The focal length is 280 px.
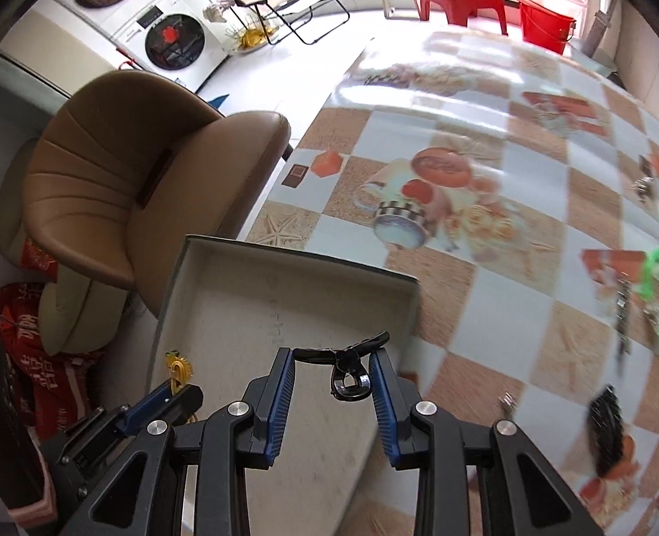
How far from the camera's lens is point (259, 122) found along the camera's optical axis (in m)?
0.50

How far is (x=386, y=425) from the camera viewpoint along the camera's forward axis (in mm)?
74

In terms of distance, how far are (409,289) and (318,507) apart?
0.607 ft

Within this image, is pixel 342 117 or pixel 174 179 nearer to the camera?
pixel 342 117

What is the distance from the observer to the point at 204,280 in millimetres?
251

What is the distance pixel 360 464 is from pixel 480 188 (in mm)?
229

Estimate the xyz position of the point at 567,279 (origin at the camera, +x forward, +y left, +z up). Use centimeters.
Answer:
(14.9, -17.8, -0.4)

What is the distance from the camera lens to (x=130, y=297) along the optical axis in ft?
3.76

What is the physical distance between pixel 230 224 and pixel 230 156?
151 mm

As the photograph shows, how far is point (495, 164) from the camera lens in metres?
0.19

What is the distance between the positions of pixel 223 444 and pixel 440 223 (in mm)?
196

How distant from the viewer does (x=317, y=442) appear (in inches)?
6.91

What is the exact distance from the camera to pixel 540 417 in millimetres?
130

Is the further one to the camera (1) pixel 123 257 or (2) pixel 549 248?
(1) pixel 123 257

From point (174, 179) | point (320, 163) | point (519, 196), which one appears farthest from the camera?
point (174, 179)

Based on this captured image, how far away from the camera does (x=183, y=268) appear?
232mm

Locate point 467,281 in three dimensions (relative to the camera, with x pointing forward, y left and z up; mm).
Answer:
(179, -97, -8)

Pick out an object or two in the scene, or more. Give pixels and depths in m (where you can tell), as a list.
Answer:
- black hair clip [348, 371]: 0.109 m
- checkered tablecloth [494, 296]: 0.168 m
- dark hair clip [607, 431]
- yellow hair tie [178, 368]
